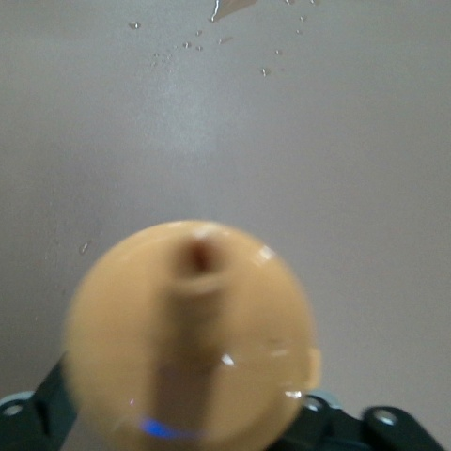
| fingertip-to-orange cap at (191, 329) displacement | 0.8 centimetres right, 1.9 centimetres up, 1.1 centimetres back |
